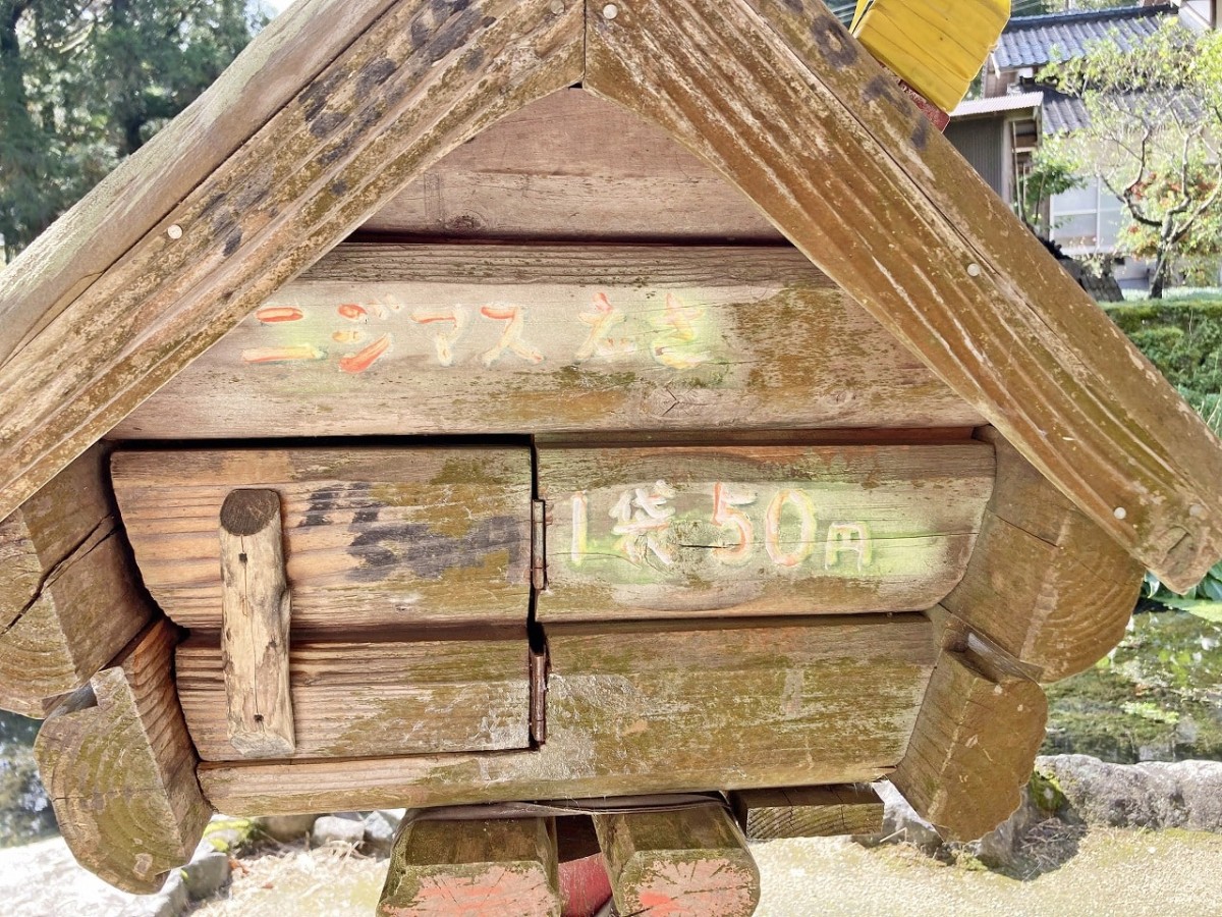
What would the wooden plank at x=548, y=348 measure tip to tip?
a: 48 centimeters
b: 30 centimeters
Answer:
a
